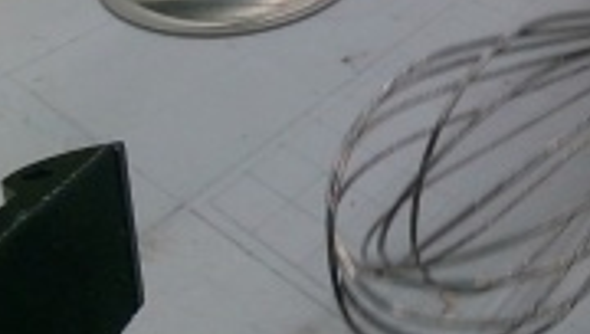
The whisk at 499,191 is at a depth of 26.5 centimetres.
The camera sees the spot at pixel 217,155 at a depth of 29.4 centimetres.
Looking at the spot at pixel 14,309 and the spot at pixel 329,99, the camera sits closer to the spot at pixel 14,309.
